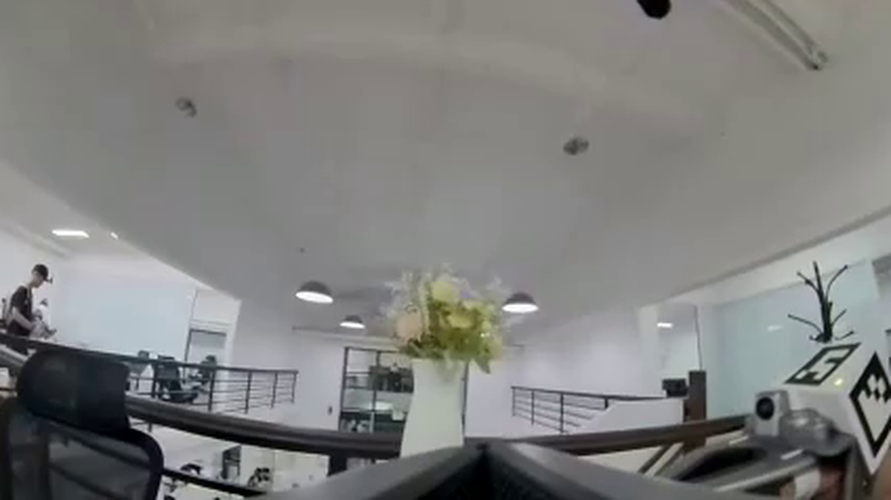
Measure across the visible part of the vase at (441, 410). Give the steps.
Actual span ≈ 7.9 cm
Opposite edges: (409, 408), (466, 412)
Span in the image = sqrt((466 - 409)^2 + (412 - 408)^2) = 57 px
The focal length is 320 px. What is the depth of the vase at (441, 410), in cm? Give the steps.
Distance = focal length * actual span / span in the image = 320 * 7.9 / 57 = 44.4 cm
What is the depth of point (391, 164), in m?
3.252
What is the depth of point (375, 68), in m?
2.234
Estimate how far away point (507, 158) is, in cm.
312.6
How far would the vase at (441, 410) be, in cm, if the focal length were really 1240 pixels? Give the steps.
Distance = focal length * actual span / span in the image = 1240 * 7.9 / 57 = 171.9 cm
